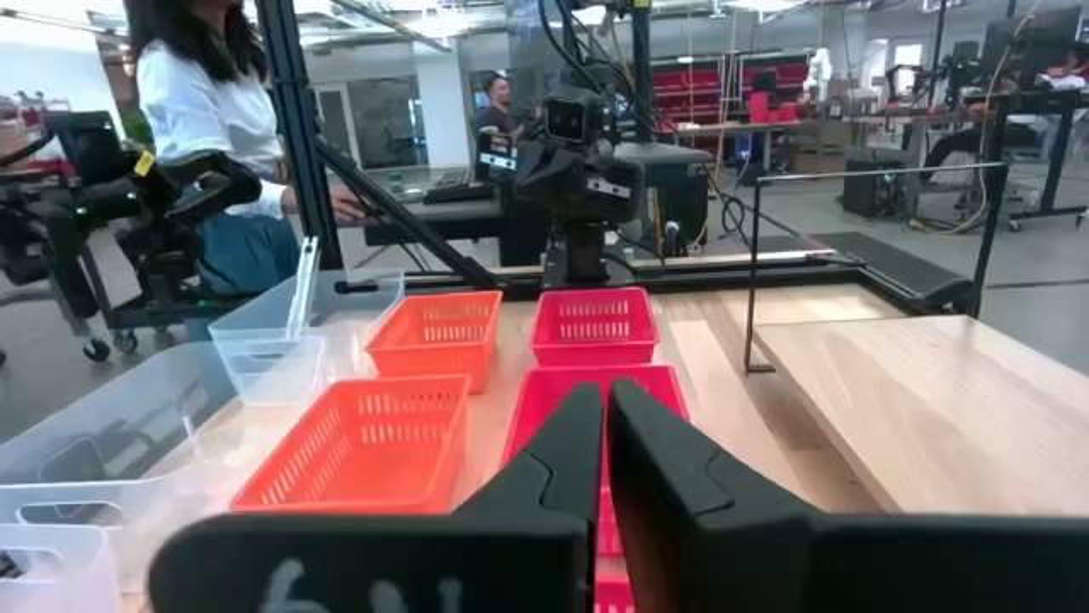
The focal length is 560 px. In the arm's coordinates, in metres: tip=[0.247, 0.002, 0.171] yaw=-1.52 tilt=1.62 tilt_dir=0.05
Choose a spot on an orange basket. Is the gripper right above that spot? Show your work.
Orange basket: pixel (368, 458)
Where the gripper would land: below the image
Error right in the image ≈ -0.173 m
Error up in the image ≈ 0.281 m
Image right, in the arm's axes = (cos(yaw), sin(yaw)) = (cos(-1.52), sin(-1.52)) = (0.051, -0.999)
Image up, in the arm's axes = (-sin(yaw), cos(yaw)) = (0.999, 0.051)
Move = error right × image right + error up × image up = -0.173 × (0.051, -0.999) + 0.281 × (0.999, 0.051) = (0.272, 0.187) m
Target = tip + move = (0.247, 0.002) + (0.272, 0.187) = (0.519, 0.189) m
Distance to move = √(0.272² + 0.187²) = 0.330 m
Lined up (within 0.02 m)? 0.330 ≥ 0.02, so no
